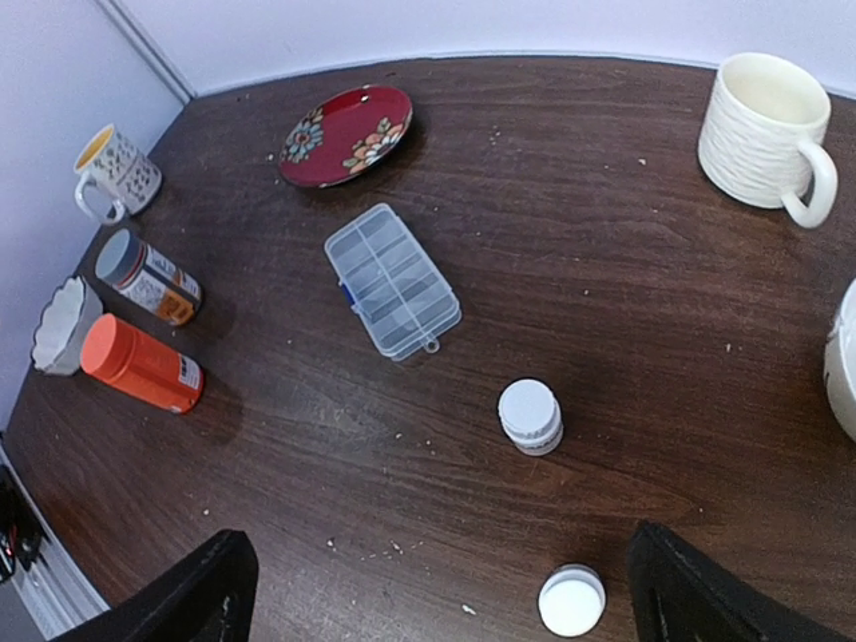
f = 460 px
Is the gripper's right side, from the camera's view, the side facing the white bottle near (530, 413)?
Yes.
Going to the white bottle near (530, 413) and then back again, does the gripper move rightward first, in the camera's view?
Yes.
